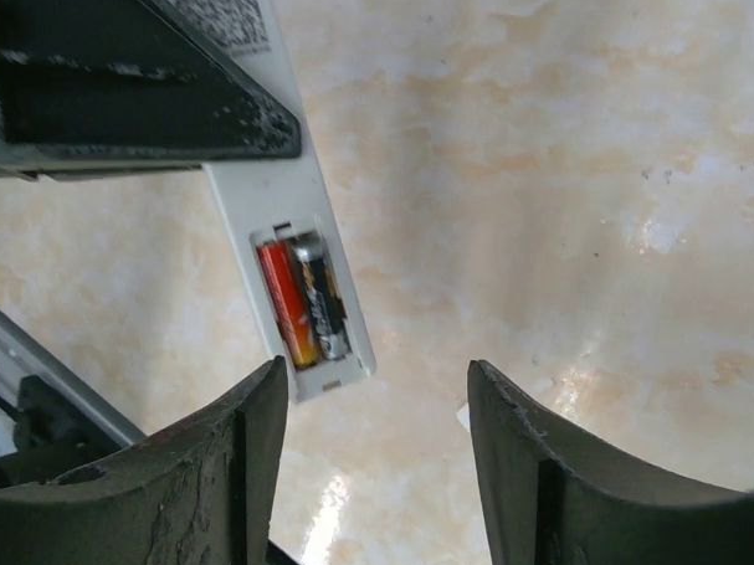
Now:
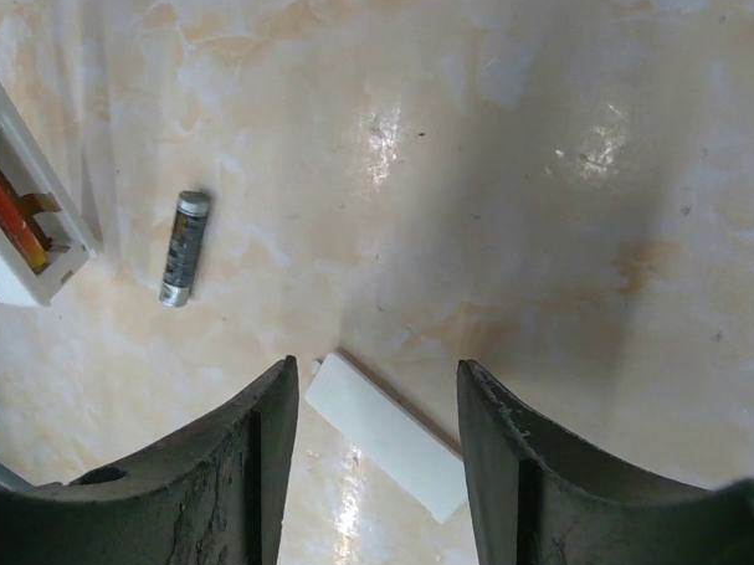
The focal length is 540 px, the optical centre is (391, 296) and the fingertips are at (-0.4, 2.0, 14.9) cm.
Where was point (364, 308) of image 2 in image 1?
[522, 359]
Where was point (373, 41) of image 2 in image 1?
[575, 188]
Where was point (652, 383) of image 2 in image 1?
[725, 446]
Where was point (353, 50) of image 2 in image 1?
[560, 191]
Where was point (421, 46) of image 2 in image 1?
[609, 201]
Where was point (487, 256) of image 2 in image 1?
[624, 341]
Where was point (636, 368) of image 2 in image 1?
[716, 434]
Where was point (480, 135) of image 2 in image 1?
[636, 264]
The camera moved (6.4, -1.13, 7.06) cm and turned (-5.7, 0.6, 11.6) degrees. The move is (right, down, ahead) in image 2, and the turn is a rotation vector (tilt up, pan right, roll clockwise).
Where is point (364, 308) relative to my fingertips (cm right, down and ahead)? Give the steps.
Same point in image 1: (522, 359)
Lens distortion: small
Without the rotation = (522, 359) rotated by (5.7, -0.6, -11.6) degrees = (520, 278)
Shift in x = 520 - 364 = 156 px
Pixels from centre = 520 - 391 = 129 px
Depth = (focal length · move right - pixels from centre · move ahead) / shift = (540 · 6.4 - 129 · 7.06) / 156 = (3456 - 910.74) / 156 = 2545.26 / 156 = 16.3 cm
Right of the camera = (x - centre x) · depth / focal length = (364 - 391) · 16.3 / 540 = -0.8 cm
Down from the camera = (y - centre y) · depth / focal length = (308 - 296) · 16.3 / 540 = 0.4 cm
From the fingertips = (right, down, depth) - fingertips = (-0.8, 0.4, 16.3) - (-0.4, 2.0, 14.9) = (-0.4, -1.6, 1.4) cm
Between the fingers? no
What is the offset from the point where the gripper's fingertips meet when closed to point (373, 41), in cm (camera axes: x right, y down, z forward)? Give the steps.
Same point in image 1: (575, 188)
Lens distortion: small
Without the rotation = (575, 188) rotated by (5.7, -0.6, -11.6) degrees = (542, 96)
Shift in x = 542 - 373 = 169 px
Pixels from centre = 542 - 391 = 151 px
Depth = (focal length · move right - pixels from centre · move ahead) / shift = (540 · 6.4 - 151 · 7.06) / 169 = (3456 - 1066.06) / 169 = 2389.94 / 169 = 14.1 cm
Right of the camera = (x - centre x) · depth / focal length = (373 - 391) · 14.1 / 540 = -0.5 cm
Down from the camera = (y - centre y) · depth / focal length = (41 - 296) · 14.1 / 540 = -6.7 cm
From the fingertips = (right, down, depth) - fingertips = (-0.5, -6.7, 14.1) - (-0.4, 2.0, 14.9) = (-0.1, -8.7, -0.8) cm
Between the fingers? no
